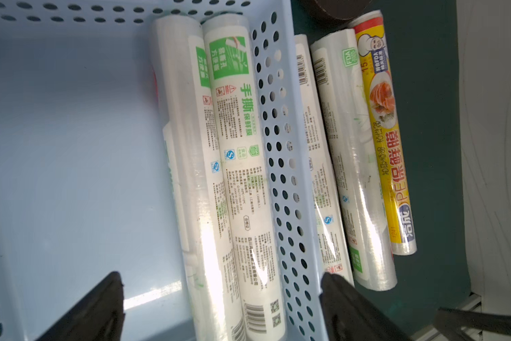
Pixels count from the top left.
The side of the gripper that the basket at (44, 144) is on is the left.
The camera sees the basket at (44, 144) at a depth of 18.3 cm.
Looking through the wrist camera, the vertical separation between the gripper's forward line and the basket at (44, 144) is 1.5 cm up.
